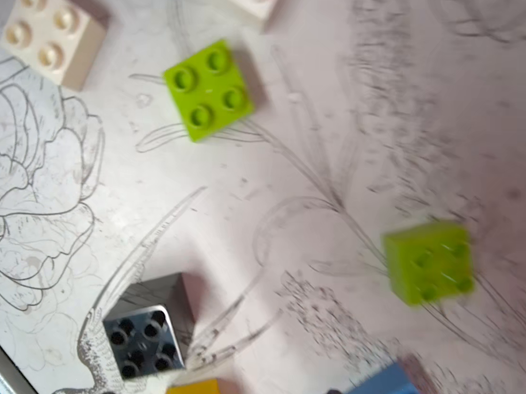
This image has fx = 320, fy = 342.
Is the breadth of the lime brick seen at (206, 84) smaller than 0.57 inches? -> no
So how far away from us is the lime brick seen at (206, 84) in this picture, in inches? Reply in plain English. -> In camera coordinates, the lime brick seen at (206, 84) has a depth of 5.6 inches.
